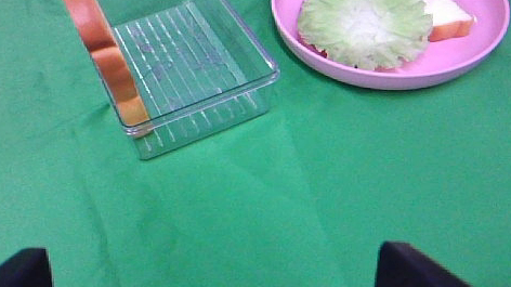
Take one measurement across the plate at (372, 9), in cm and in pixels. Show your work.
True size ≈ 20.9 cm
Endpoints: (272, 9), (509, 9)
Apparent size = 509 − 272 = 237 px
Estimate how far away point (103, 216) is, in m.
0.41
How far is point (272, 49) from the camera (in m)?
0.51
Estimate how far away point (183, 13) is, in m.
0.55
